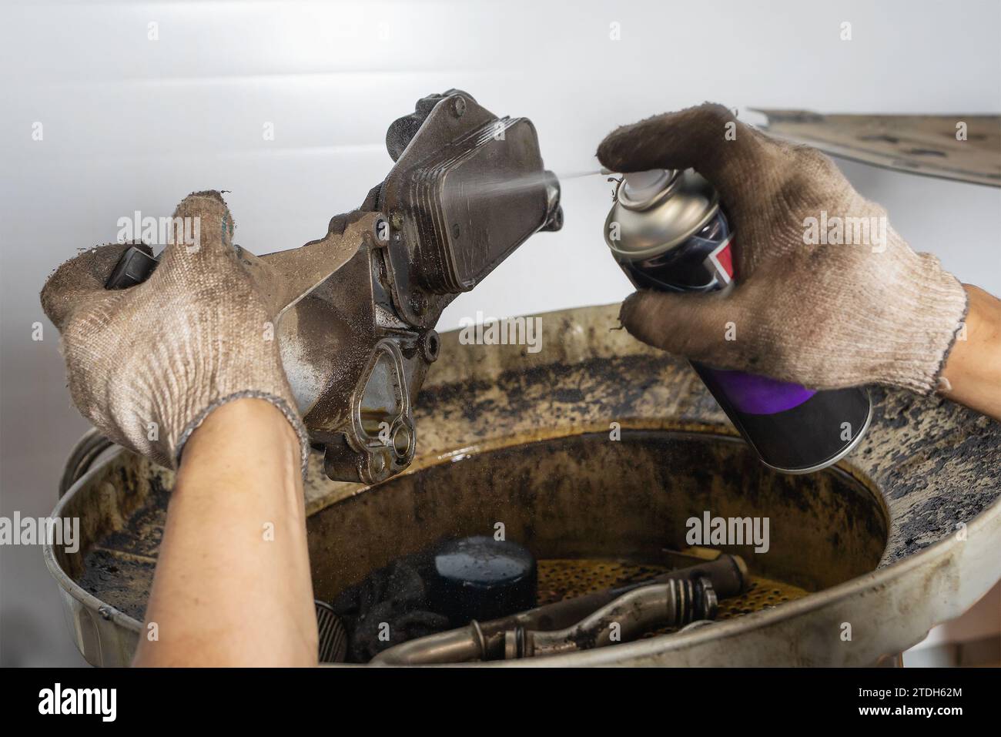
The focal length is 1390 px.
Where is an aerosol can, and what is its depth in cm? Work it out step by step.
Location: (701, 259)
Edge pixels: (626, 175), (827, 463)
Size in pixels = √((827 - 626)² + (463 - 175)²) = 351 px
True size ≈ 20.0 cm
Distance from the camera = focal length · true size / size in pixels = 1390 · 20.0 / 351 = 79.2 cm
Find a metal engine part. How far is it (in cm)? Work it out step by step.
Location: (403, 276)
Edge pixels: (313, 442), (493, 114)
Size in pixels = √((493 - 313)² + (442 - 114)²) = 374 px
True size ≈ 22.5 cm
Distance from the camera = focal length · true size / size in pixels = 1390 · 22.5 / 374 = 83.6 cm
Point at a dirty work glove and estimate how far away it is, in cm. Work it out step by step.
Location: (793, 266)
Edge pixels: (616, 131), (937, 377)
Size in pixels = √((937 - 616)² + (377 - 131)²) = 404 px
True size ≈ 22.6 cm
Distance from the camera = focal length · true size / size in pixels = 1390 · 22.6 / 404 = 77.8 cm
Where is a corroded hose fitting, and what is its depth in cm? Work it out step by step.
Location: (621, 620)
Edge pixels: (504, 652), (714, 592)
Size in pixels = √((714 - 504)² + (652 - 592)²) = 218 px
True size ≈ 13.8 cm
Distance from the camera = focal length · true size / size in pixels = 1390 · 13.8 / 218 = 88.0 cm
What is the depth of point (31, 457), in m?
1.271
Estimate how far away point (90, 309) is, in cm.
74.7
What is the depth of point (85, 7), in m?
1.181
